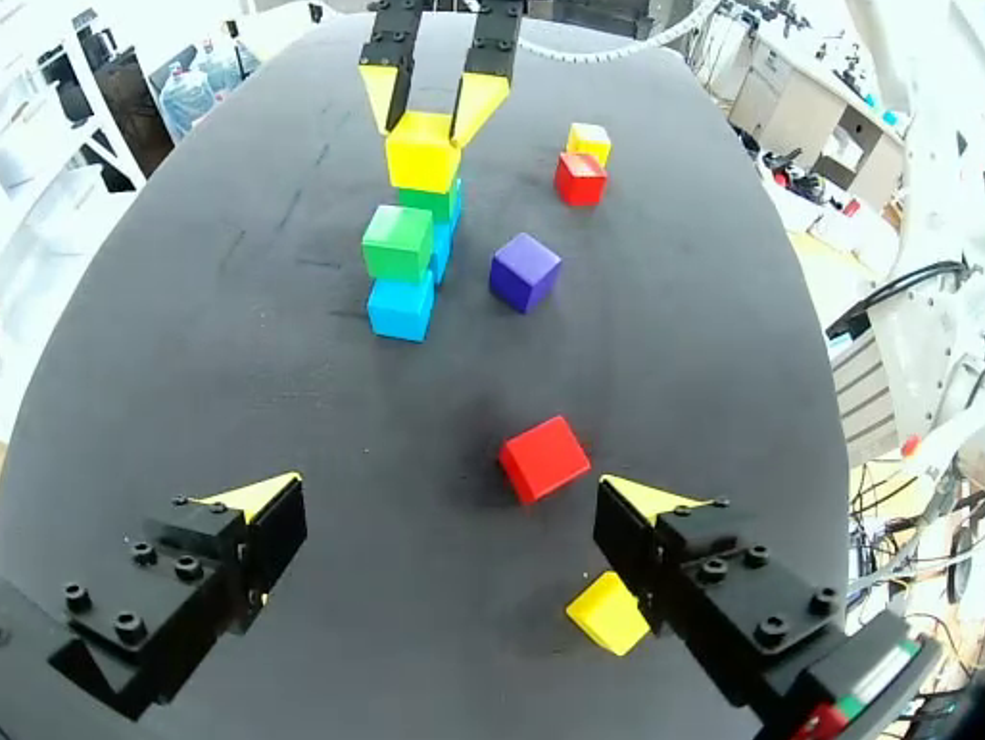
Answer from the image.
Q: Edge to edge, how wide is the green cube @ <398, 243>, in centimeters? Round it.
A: 3
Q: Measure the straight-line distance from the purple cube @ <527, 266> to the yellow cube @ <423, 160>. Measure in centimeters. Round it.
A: 9
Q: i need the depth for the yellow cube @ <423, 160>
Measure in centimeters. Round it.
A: 18
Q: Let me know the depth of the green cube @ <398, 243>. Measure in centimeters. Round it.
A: 20
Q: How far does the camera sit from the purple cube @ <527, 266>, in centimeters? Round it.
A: 23
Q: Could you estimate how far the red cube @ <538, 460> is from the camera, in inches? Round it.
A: 7
